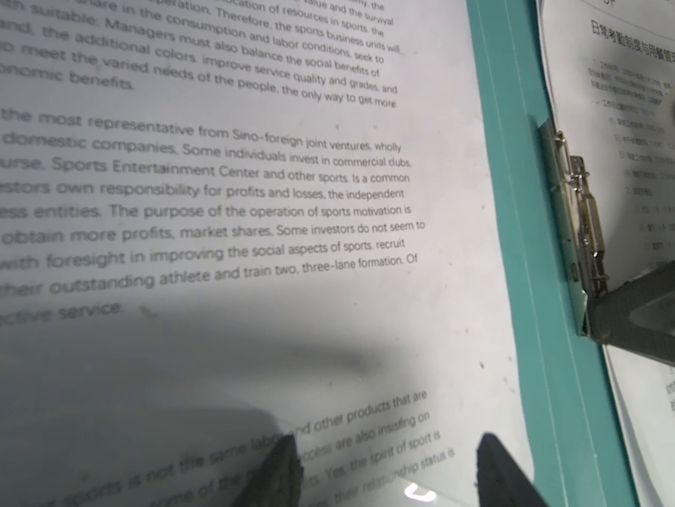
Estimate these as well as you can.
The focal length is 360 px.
Order the spot at pixel (179, 369) and the spot at pixel (642, 462) by distance to the camera: which is closest?
Answer: spot at pixel (179, 369)
Order the spot at pixel (221, 65) and the metal clip seen at (579, 217) by distance to the camera: which is closest?
Answer: spot at pixel (221, 65)
Order the spot at pixel (110, 354) and the spot at pixel (628, 254) by distance to the camera: which is closest?
Answer: spot at pixel (110, 354)
Order the spot at pixel (252, 465) and the spot at pixel (280, 64) by distance to the camera: which is closest?
Answer: spot at pixel (252, 465)
distance from the spot at pixel (642, 462) to the spot at pixel (179, 369) (metres)? Digits only.
Answer: 0.189
How far is the spot at pixel (628, 254) located from the metal clip seen at (579, 217) (metres)? Digits only.
Answer: 0.041
